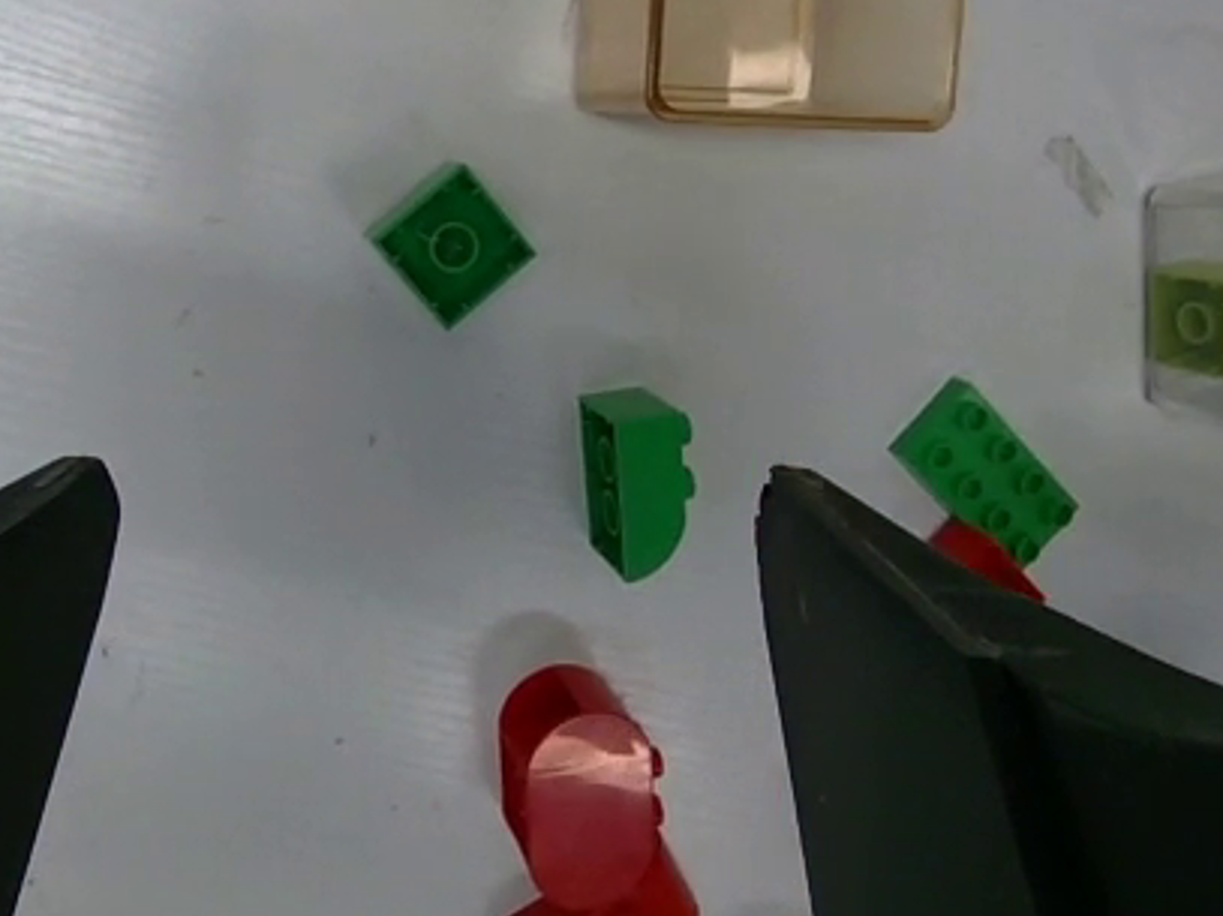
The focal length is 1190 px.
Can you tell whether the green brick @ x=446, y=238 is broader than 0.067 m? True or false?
False
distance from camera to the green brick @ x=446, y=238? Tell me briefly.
It's 0.311 m away.
